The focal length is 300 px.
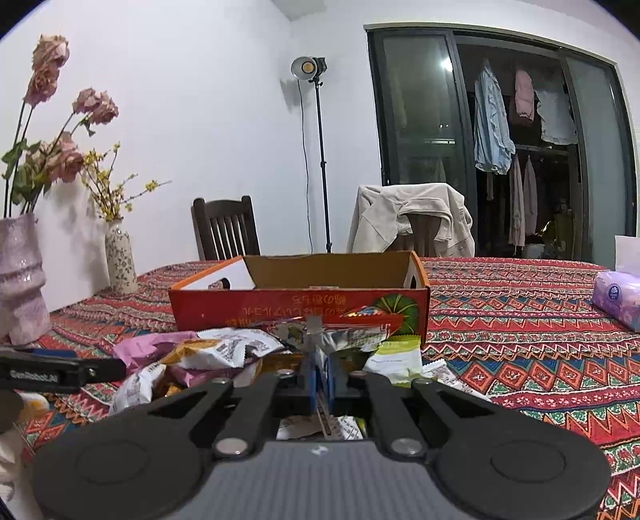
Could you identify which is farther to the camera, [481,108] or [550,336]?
[481,108]

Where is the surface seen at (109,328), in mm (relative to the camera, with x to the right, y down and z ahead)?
(-351, 65, 399)

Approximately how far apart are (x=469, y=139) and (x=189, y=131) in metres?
1.80

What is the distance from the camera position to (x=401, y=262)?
19.69 inches

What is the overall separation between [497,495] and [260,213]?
156.3 centimetres

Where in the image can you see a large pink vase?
[20,280]

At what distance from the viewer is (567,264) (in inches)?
23.45

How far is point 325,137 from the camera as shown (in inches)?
72.41

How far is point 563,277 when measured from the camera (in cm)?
50.5

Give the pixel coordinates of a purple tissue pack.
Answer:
[618, 296]

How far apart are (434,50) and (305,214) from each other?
5.436ft

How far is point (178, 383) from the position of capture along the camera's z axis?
231 millimetres

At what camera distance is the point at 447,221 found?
3.825 ft

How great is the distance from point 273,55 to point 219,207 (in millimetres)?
1257

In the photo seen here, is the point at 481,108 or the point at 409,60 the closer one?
the point at 409,60

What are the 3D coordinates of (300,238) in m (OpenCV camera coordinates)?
(-0.131, -0.328, 1.897)

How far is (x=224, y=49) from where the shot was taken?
3.436ft

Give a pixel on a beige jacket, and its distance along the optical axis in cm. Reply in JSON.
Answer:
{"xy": [382, 212], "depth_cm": 126.5}

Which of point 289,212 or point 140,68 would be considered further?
point 289,212

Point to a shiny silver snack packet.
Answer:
[340,337]

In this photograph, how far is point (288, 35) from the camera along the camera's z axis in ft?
5.40
